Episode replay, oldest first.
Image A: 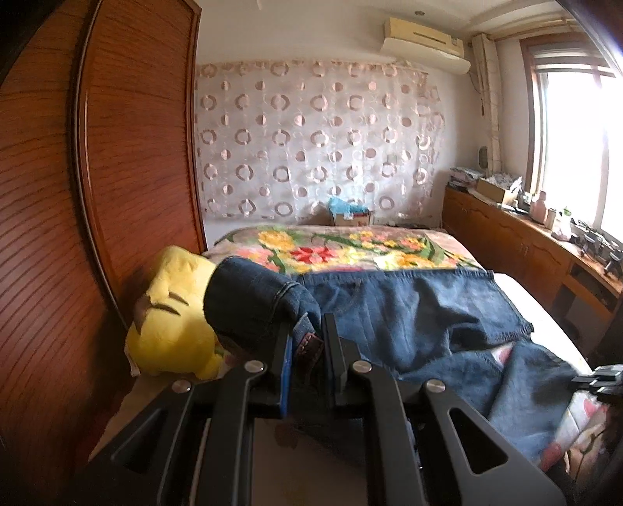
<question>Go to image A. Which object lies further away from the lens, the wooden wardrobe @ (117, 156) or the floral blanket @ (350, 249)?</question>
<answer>The floral blanket.</answer>
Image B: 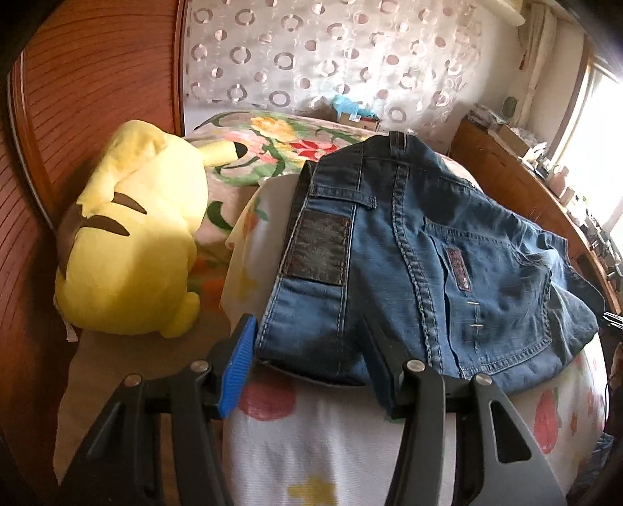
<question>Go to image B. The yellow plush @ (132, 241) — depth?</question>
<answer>0.23 meters.</answer>
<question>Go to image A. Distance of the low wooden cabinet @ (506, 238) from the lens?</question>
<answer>1.29 meters.</answer>
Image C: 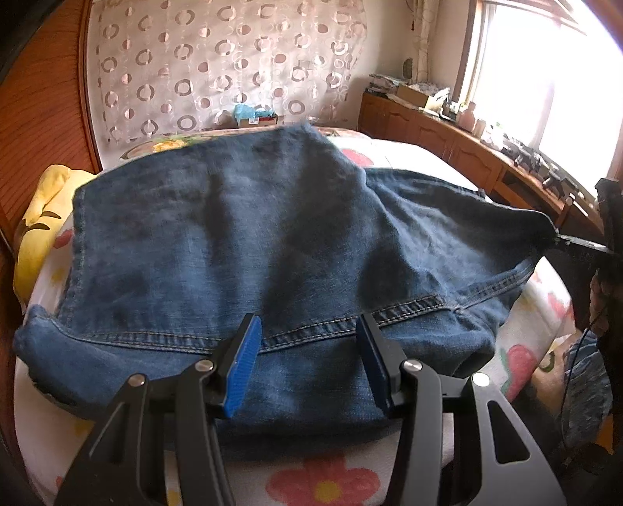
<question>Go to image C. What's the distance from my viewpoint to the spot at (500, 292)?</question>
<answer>0.16 meters.</answer>
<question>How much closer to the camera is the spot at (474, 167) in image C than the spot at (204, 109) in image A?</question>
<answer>0.53 meters.</answer>
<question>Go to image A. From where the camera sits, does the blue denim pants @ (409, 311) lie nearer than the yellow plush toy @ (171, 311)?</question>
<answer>Yes.</answer>
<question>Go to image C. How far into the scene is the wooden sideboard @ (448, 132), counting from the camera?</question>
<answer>1.19 meters.</answer>
